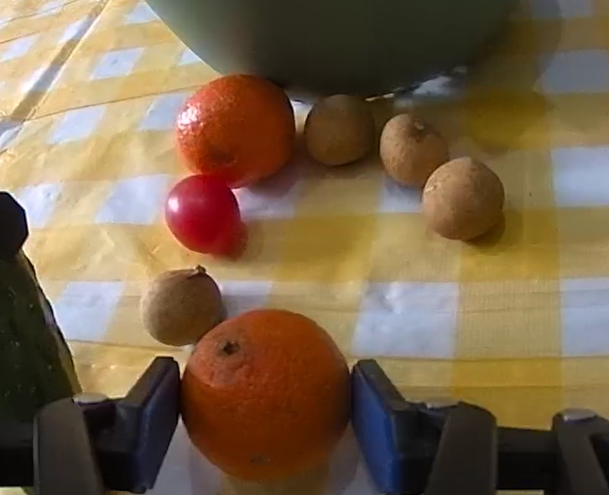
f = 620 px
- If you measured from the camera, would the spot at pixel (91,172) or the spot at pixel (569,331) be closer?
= spot at pixel (569,331)
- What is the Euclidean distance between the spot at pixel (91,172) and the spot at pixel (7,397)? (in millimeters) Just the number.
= 155
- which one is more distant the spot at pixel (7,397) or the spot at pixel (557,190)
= spot at pixel (557,190)
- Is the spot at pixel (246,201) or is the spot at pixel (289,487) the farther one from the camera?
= spot at pixel (246,201)
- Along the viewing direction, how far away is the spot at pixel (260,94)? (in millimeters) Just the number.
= 223
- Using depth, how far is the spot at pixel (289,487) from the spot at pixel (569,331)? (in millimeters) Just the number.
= 91
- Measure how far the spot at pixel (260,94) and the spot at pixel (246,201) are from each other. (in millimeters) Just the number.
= 43
